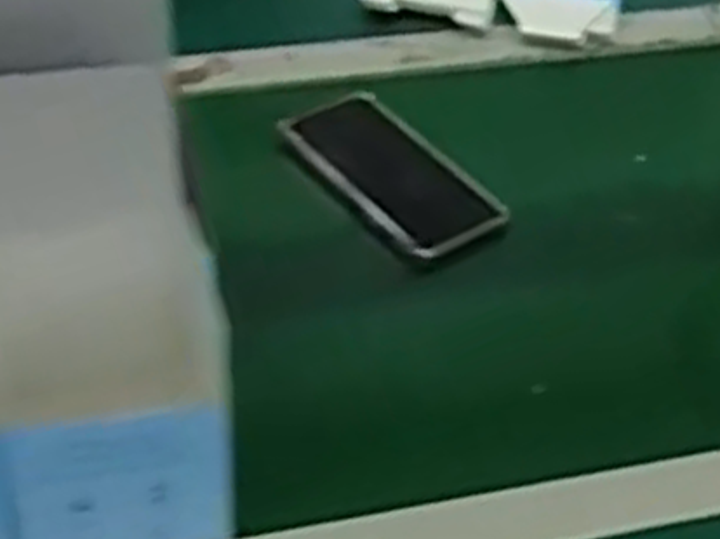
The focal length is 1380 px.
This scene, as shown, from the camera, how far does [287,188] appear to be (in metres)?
0.96

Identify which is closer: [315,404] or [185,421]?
[185,421]

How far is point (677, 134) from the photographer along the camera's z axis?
1012 millimetres

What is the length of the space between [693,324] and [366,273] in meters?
0.28

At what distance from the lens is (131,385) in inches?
29.13

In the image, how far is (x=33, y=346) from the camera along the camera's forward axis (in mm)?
715

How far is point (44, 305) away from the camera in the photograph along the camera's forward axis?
2.307 ft

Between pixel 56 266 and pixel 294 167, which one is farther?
pixel 294 167

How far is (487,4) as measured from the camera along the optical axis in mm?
1108

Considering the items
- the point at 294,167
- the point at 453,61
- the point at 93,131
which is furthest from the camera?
the point at 453,61

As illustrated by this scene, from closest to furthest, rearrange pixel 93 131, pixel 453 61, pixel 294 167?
pixel 93 131, pixel 294 167, pixel 453 61

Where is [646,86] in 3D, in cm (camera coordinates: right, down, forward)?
(22.6, -14.5, 107.2)

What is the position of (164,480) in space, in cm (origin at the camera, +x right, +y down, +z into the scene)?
(-9.5, 10.3, 68.5)

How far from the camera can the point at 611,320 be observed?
3.358 ft

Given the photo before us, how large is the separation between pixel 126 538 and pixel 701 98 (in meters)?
0.58

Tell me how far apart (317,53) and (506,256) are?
9.53 inches

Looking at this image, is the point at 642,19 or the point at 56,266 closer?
the point at 56,266

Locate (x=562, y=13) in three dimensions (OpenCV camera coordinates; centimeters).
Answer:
(16.4, -20.8, 110.2)

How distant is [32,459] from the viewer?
0.65 meters

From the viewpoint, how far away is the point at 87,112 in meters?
0.63

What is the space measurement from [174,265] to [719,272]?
1.555 feet

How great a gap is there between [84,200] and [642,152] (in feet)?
1.54

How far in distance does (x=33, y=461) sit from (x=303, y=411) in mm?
375
